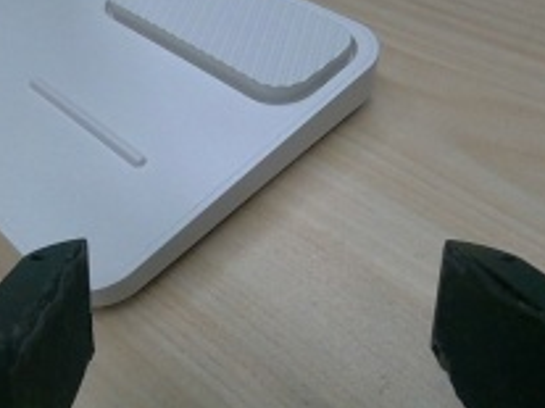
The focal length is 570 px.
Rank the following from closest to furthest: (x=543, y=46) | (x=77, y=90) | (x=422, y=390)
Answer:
1. (x=422, y=390)
2. (x=77, y=90)
3. (x=543, y=46)

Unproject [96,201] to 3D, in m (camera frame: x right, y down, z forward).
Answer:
(-0.046, -0.001, 0.146)

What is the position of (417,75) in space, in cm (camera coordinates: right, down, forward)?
(4.7, -4.2, 19.8)

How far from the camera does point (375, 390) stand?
0.128 meters

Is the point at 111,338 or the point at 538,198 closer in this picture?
the point at 111,338

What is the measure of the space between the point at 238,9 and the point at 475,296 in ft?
0.462

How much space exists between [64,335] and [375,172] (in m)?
0.115

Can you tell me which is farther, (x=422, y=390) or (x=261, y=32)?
(x=261, y=32)

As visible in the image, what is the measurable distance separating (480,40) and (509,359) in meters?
0.161

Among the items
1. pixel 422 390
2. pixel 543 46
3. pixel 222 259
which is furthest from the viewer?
pixel 543 46

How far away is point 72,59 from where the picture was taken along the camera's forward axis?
18.0 cm

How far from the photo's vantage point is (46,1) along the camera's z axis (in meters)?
0.200

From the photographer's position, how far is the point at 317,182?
16.7 centimetres

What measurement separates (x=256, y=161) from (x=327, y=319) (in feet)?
0.151

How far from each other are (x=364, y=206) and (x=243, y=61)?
58 millimetres

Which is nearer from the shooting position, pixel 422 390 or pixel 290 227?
pixel 422 390

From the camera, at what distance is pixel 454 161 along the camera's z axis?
17.3 cm

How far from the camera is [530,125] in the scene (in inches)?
7.19

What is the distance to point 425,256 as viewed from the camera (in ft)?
0.497

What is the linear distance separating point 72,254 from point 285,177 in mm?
94

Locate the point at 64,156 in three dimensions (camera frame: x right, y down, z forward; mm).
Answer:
(-58, -13, 155)

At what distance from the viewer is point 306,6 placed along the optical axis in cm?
19.5

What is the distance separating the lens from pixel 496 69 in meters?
0.199
